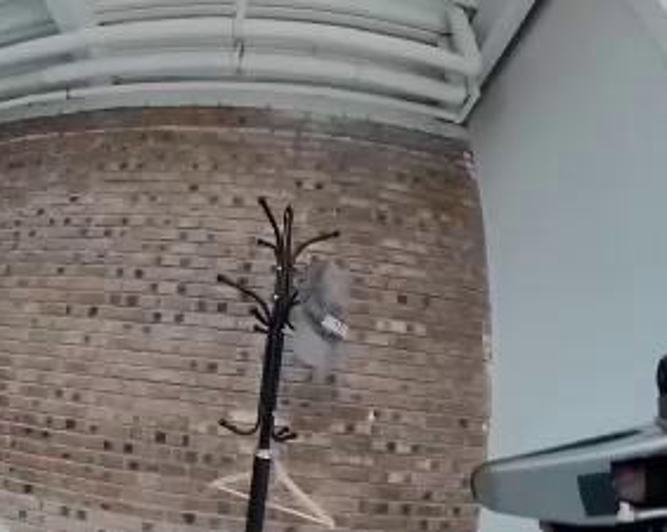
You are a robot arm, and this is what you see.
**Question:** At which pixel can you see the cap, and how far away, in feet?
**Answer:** column 325, row 322, 3.0 feet

